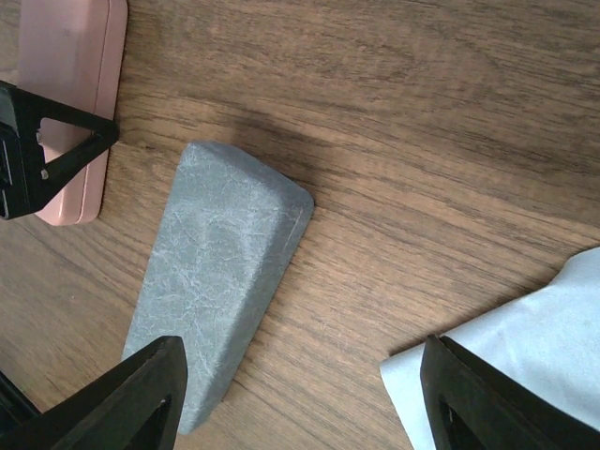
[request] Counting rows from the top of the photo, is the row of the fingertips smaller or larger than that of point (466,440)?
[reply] The row number is smaller for the fingertips.
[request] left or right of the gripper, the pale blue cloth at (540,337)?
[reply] For the pale blue cloth at (540,337), it's right.
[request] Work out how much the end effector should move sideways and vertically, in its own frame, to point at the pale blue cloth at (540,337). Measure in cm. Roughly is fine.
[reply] Move the gripper 9cm right and 3cm down.
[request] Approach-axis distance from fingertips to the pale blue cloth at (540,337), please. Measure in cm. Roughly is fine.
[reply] Still 4cm.
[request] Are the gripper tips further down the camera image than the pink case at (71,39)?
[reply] Yes.
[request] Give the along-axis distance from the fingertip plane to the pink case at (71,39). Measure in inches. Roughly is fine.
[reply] Around 7in forward.
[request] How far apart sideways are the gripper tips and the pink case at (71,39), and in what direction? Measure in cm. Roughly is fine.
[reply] It's 14cm left.
